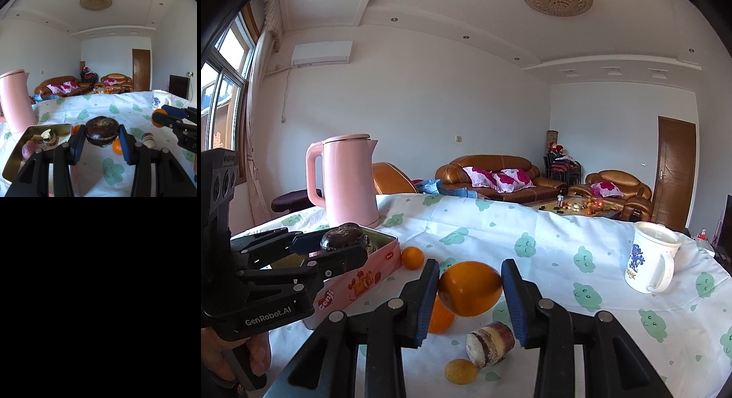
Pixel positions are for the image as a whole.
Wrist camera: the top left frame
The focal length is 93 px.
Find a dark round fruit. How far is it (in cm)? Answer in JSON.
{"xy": [102, 131], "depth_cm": 9.9}
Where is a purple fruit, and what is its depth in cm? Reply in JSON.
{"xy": [29, 149], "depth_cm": 13.3}
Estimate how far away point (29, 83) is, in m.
1.945
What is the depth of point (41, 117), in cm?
35.2
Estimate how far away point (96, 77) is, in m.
4.326
